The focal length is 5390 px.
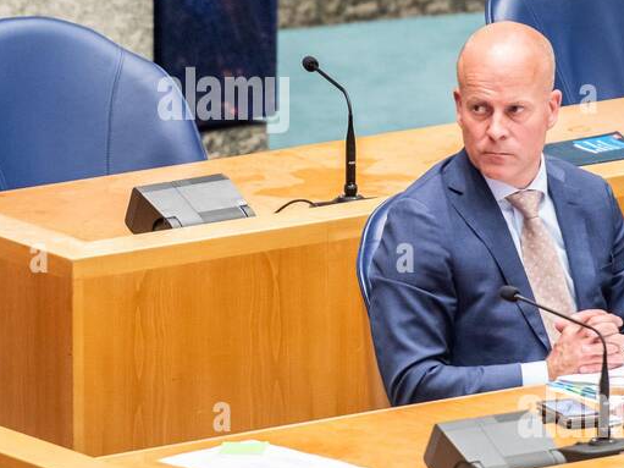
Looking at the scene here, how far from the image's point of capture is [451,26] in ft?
65.1

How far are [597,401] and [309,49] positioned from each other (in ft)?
37.0

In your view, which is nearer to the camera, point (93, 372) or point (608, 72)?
point (93, 372)

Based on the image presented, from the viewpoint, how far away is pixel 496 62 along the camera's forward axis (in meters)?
8.51

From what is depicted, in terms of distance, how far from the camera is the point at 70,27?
428 inches

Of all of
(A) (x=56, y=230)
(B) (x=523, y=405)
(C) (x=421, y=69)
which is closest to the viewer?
(B) (x=523, y=405)

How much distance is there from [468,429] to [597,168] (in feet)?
9.69

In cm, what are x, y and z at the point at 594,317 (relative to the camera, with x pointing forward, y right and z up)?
(834, 44, -13)

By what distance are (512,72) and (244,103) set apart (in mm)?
6824

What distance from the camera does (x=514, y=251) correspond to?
870 centimetres

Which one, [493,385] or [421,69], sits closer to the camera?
[493,385]

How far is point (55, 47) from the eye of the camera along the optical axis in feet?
35.4

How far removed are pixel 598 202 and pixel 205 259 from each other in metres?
0.73

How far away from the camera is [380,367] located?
28.2 feet

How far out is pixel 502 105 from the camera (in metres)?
8.60

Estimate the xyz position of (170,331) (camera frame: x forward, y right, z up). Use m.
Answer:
(9.20, -0.24, -0.17)

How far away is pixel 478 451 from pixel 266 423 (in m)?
2.35

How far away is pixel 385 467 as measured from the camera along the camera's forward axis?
7625 millimetres

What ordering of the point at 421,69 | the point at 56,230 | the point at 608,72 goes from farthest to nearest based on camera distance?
the point at 421,69, the point at 608,72, the point at 56,230

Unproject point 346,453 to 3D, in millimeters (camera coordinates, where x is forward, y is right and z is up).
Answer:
(7773, 49, -316)

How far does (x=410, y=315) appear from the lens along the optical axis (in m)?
8.55

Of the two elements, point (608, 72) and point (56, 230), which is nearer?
point (56, 230)

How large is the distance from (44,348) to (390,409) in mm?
1000
